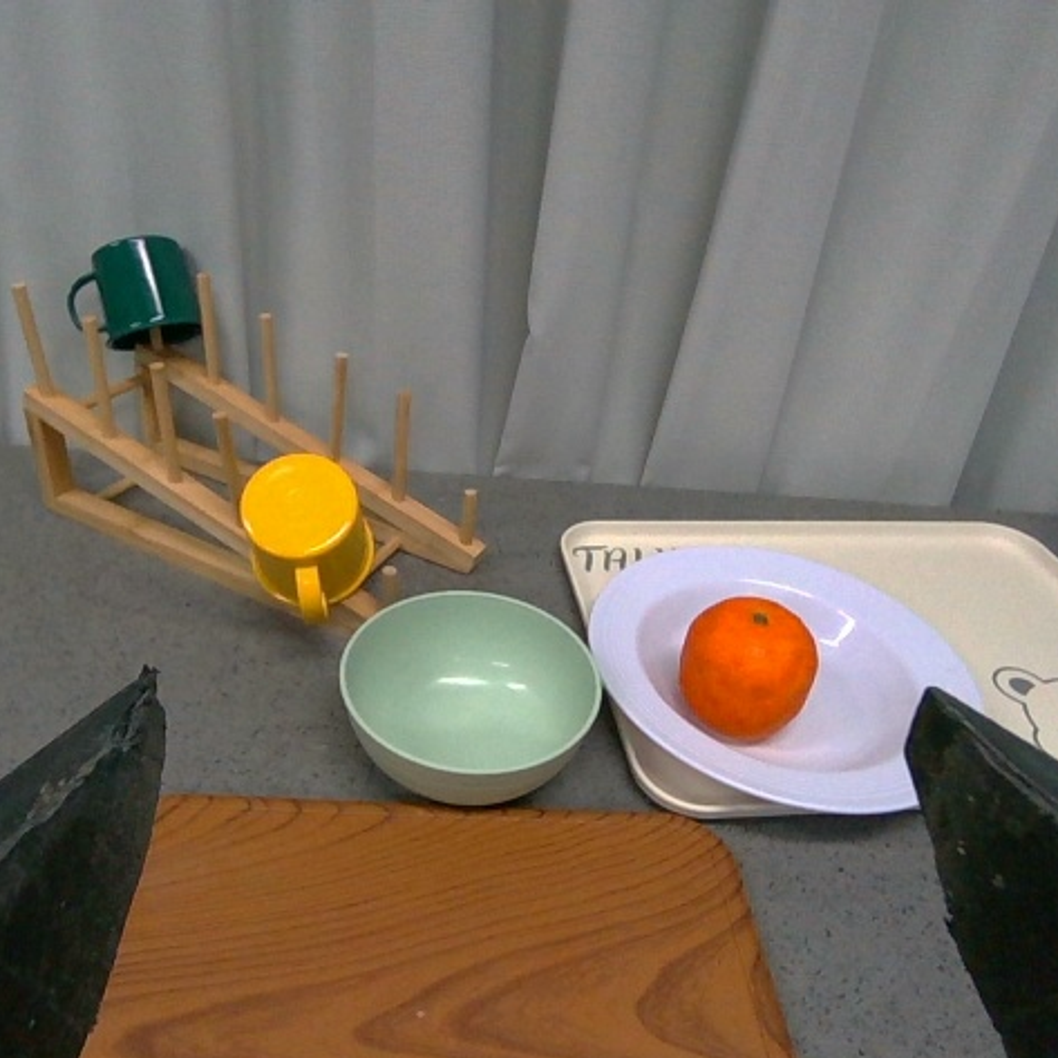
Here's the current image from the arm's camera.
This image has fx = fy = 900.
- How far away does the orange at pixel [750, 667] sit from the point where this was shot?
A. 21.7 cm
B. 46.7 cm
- B. 46.7 cm
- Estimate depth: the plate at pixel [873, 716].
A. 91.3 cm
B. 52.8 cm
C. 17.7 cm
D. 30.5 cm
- B. 52.8 cm
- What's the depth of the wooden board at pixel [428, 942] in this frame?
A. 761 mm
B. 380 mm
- B. 380 mm
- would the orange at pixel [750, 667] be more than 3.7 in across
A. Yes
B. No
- B. No
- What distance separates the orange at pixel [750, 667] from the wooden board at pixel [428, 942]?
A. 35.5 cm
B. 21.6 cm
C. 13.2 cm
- B. 21.6 cm
